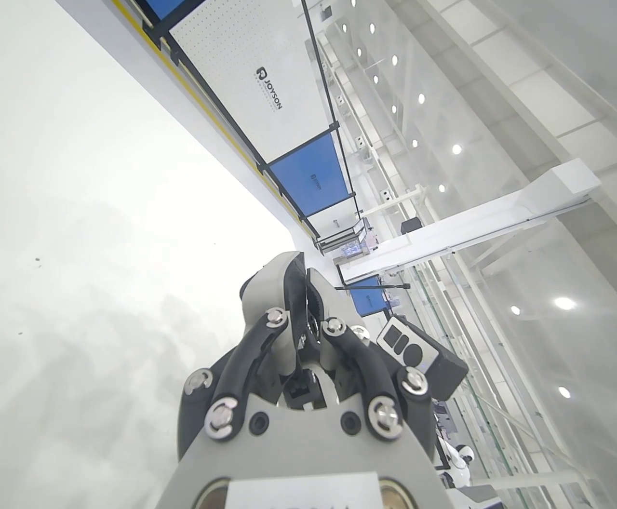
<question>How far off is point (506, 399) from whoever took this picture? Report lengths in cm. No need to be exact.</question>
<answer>452 centimeters</answer>
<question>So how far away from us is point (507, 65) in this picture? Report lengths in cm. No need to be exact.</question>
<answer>290 centimeters</answer>
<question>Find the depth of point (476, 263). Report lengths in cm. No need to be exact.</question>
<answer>477 centimeters</answer>
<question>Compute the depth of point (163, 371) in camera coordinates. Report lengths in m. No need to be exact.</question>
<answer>0.20 meters</answer>
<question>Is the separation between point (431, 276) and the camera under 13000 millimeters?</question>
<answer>Yes</answer>
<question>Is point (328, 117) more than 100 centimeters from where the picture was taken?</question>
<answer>Yes</answer>
